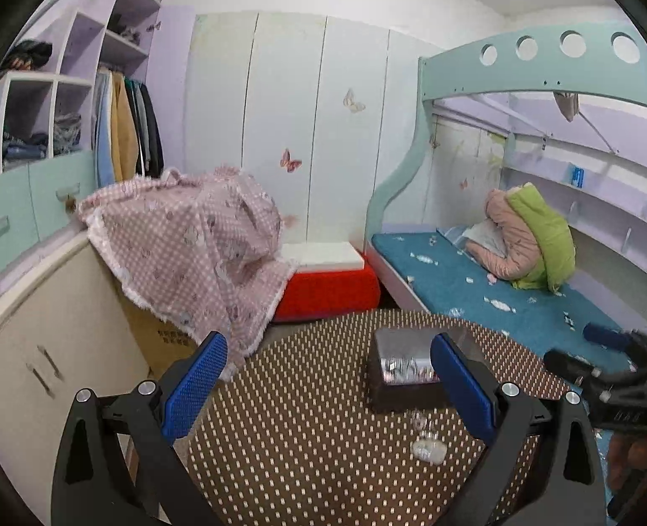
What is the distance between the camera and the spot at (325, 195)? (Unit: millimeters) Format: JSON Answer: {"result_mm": 1497}
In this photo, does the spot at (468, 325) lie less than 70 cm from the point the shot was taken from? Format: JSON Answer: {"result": true}
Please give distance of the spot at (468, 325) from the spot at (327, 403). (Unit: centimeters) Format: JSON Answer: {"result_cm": 31}
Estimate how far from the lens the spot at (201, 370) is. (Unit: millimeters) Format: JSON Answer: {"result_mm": 86}
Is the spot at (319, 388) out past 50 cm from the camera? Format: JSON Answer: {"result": false}
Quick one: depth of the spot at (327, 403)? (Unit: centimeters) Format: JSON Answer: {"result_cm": 29}
